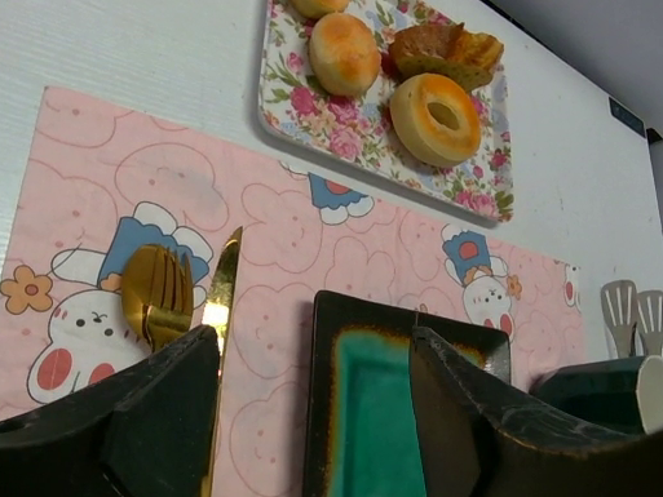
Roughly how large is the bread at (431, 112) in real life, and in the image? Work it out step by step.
Actual span ≈ 8.4 cm
Opposite edges: (413, 76), (457, 163)
Span in pixels = √((457 − 413)² + (163 − 76)²) = 97 px
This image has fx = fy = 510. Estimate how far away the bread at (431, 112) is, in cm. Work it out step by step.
Depth = focal length × actual span / span in pixels = 510 × 8.4 / 97 = 44.2 cm
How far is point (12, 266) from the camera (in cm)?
27.2
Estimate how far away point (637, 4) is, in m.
0.621
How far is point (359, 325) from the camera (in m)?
0.375
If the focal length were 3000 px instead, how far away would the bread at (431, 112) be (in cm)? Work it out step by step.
Depth = focal length × actual span / span in pixels = 3000 × 8.4 / 97 = 259.8 cm
